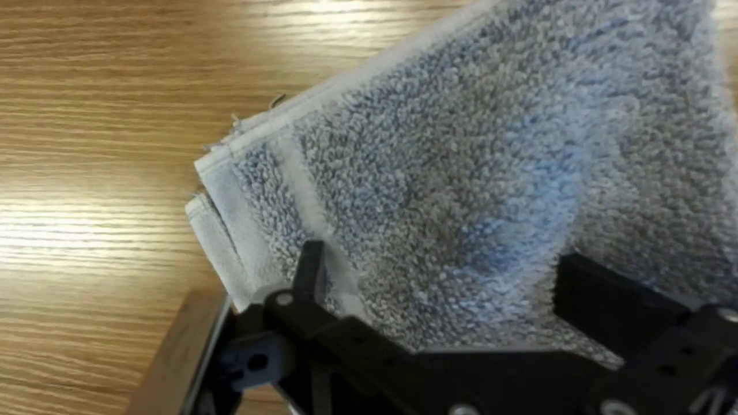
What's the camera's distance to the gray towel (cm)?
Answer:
approx. 16.1 cm
